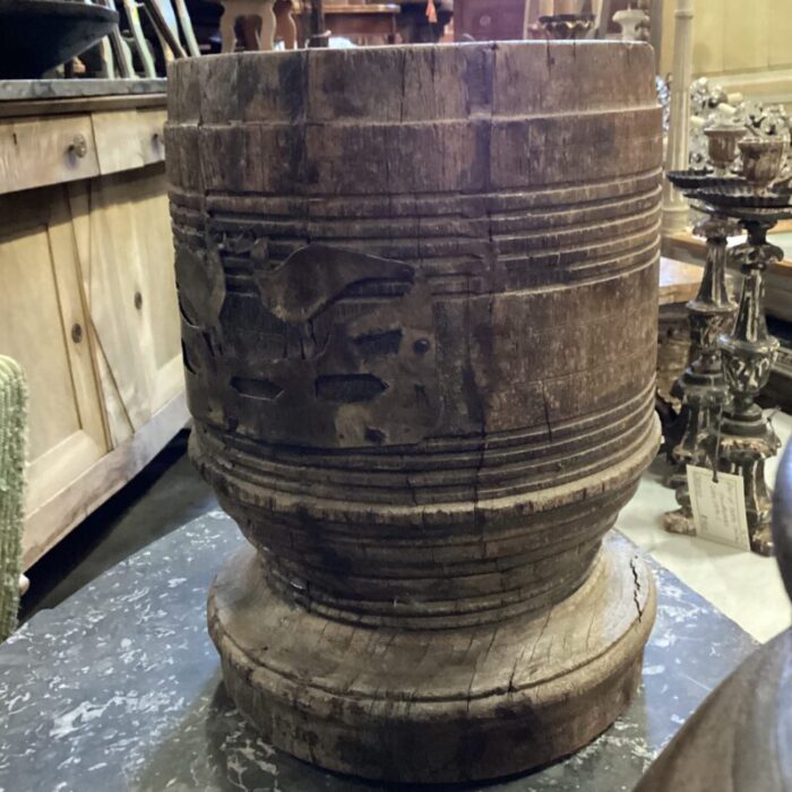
Query: distance from camera to the round wooden base @ x=432, y=677?
A) 2.770 meters B) 1.677 meters C) 1.015 meters
Result: C)
Query: Guess how far the metal candlestick @ x=752, y=332 is from the lens.
A) 0.172 meters B) 0.749 meters C) 1.564 meters D) 0.359 meters
Result: C)
Query: For this image, determine the depth of the point at x=221, y=597.
A) 0.579 meters B) 0.297 meters C) 1.126 meters
Result: C)
Query: Give me the depth of the point at x=741, y=596.
A) 2.791 meters B) 1.548 meters C) 0.859 meters
Result: B)
